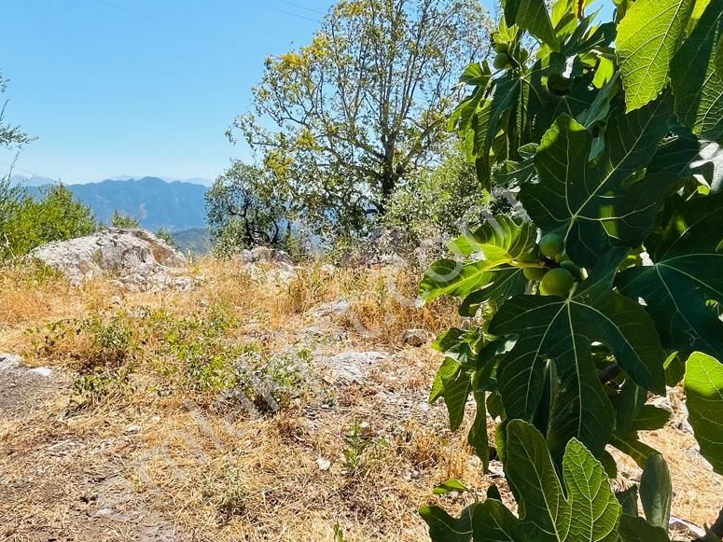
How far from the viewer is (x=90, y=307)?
5.16 metres

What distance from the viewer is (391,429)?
324 cm

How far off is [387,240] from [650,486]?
7694 mm

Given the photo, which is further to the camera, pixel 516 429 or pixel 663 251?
pixel 663 251

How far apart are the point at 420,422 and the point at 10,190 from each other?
20.4 feet

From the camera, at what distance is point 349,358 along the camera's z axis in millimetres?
4357

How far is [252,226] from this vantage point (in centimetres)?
1536

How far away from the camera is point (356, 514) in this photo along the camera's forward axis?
253cm

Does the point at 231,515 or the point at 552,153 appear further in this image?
the point at 231,515

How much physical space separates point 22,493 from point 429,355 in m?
2.80

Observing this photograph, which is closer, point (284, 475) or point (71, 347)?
point (284, 475)

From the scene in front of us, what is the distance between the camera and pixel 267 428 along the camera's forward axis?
3.25 meters

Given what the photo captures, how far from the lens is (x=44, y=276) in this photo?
5.92 metres

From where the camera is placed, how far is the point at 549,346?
31.3 inches

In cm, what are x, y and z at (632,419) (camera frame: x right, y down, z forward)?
(39, 22, 90)

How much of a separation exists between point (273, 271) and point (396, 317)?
3047 mm

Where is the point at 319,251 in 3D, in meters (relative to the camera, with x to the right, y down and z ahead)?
(-0.68, -0.22, 9.69)

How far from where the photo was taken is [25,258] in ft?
20.9

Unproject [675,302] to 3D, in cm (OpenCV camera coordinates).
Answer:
(37, 5, 76)

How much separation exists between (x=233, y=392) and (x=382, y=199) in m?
10.8

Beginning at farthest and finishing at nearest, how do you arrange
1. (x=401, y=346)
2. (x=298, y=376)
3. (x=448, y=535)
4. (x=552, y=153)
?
(x=401, y=346) → (x=298, y=376) → (x=448, y=535) → (x=552, y=153)

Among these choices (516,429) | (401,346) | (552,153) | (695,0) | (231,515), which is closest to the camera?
(516,429)

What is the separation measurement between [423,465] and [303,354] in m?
1.23
